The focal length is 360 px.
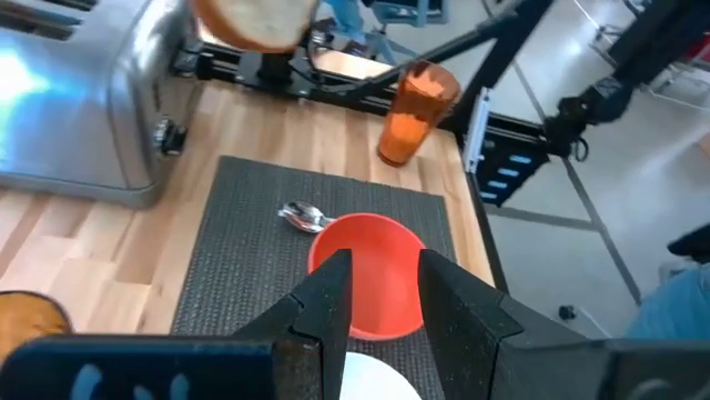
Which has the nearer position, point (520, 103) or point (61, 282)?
point (61, 282)

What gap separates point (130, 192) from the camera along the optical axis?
41.7 cm

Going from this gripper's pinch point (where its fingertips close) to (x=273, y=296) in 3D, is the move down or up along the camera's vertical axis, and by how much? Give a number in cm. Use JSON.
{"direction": "down", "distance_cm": 9.1}

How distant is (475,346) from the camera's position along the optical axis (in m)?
0.068

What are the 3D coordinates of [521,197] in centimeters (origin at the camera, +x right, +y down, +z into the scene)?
(95.8, -3.6, 208.4)

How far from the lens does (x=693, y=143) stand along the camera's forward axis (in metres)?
3.220

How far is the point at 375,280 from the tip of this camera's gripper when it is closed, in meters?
0.359

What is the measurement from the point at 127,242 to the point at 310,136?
12.27 inches

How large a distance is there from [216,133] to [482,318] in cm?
55.4

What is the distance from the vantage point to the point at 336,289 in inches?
3.02

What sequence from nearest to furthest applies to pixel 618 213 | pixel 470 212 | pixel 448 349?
pixel 448 349
pixel 470 212
pixel 618 213

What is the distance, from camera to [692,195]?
2.662 metres

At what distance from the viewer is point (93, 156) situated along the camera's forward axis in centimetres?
37.3

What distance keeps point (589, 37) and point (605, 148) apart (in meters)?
2.193

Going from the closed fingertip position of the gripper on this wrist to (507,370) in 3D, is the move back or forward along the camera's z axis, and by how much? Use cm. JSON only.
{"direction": "back", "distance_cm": 5.3}

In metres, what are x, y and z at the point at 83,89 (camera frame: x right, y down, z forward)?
(-0.249, -0.104, 0.323)

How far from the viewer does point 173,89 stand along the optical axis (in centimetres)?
43.3

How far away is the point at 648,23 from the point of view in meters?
3.261

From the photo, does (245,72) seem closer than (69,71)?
No

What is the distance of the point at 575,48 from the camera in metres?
3.765

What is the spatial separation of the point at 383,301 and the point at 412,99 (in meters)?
0.285

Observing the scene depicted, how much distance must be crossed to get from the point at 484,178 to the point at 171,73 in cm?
65.4

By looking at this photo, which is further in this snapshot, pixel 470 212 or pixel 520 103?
pixel 520 103

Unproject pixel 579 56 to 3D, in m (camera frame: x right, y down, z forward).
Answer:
(2.297, -1.520, 3.675)

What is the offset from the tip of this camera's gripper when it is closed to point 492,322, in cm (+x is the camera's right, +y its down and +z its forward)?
(1.4, 0.2, -4.6)

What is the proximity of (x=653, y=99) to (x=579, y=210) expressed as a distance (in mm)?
2441

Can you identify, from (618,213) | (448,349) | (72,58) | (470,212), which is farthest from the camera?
(618,213)
